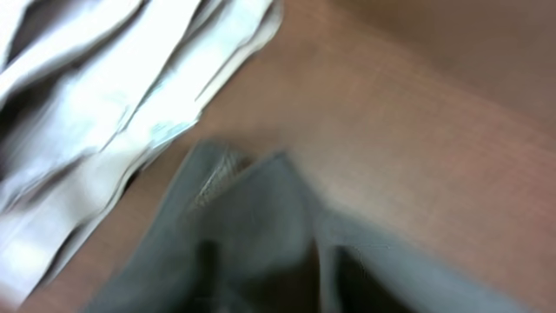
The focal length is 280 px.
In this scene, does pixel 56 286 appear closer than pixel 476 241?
Yes

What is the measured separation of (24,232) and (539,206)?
1.140 ft

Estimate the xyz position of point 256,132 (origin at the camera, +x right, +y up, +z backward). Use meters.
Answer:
(-0.016, 0.018, -0.205)

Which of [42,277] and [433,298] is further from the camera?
[433,298]

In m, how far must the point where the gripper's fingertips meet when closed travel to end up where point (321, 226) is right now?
0.098

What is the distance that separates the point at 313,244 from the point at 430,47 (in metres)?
0.179

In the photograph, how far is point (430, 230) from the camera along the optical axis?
201 mm

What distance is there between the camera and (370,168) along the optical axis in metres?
0.207

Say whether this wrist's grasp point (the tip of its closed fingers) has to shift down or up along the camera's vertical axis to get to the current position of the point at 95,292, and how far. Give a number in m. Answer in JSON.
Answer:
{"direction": "down", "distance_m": 0.049}

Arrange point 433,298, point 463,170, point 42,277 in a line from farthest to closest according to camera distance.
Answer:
point 463,170, point 433,298, point 42,277

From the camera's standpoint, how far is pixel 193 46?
0.186 m

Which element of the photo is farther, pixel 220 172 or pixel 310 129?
pixel 310 129

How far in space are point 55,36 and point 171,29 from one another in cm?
6.0

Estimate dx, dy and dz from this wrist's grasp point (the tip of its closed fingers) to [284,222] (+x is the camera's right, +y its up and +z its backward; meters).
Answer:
(0.004, -0.009, -0.090)

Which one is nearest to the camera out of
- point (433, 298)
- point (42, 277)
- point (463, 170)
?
point (42, 277)

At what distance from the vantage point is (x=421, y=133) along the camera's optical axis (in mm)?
219

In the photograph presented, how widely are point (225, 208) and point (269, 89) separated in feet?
0.308

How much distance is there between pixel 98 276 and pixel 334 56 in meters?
0.226

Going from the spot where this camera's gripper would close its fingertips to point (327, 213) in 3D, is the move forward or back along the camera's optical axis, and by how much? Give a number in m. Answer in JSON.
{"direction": "forward", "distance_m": 0.096}

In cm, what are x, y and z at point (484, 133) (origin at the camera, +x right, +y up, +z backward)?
(16.5, 1.9, -22.5)

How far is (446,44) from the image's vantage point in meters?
0.213

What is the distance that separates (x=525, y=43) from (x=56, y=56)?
280 mm

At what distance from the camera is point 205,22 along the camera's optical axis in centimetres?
18.4

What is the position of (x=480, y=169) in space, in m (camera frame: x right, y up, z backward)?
(0.156, -0.009, -0.217)

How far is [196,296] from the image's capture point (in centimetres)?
7.6

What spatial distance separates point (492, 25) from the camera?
0.603ft

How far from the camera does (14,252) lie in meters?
0.154
